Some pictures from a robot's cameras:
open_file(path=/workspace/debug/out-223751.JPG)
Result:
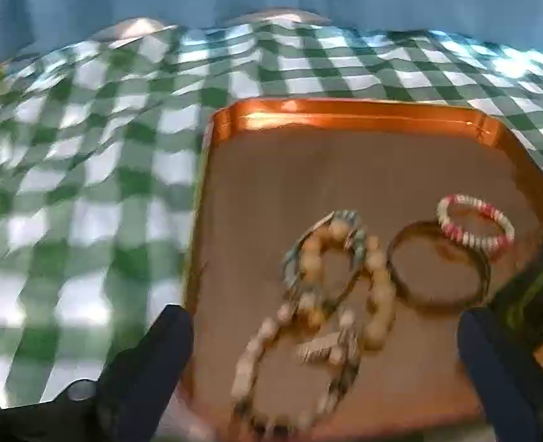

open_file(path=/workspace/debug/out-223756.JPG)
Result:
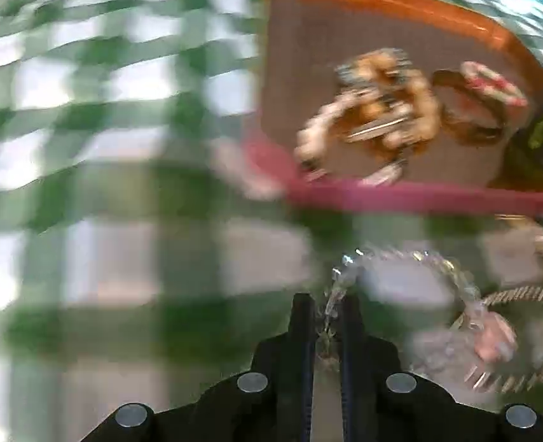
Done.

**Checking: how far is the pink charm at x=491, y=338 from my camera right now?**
around 13.0 cm

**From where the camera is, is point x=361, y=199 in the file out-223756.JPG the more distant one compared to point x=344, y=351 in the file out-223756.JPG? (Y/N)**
Y

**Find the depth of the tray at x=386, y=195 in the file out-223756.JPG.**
around 15.5 cm

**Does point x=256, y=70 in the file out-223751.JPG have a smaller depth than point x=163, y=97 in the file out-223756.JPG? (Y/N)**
N

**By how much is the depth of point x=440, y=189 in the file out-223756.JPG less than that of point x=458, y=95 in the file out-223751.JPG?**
20.1 cm

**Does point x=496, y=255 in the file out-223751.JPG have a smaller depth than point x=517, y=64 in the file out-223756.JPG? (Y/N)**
Y

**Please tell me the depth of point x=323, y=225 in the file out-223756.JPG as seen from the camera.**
around 15.4 cm

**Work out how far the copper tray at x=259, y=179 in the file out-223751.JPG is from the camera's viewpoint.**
around 27.1 cm

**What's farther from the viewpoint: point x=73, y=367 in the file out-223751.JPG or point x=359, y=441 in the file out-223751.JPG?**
point x=73, y=367 in the file out-223751.JPG

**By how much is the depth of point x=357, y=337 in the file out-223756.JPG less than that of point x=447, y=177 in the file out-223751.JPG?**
17.6 cm

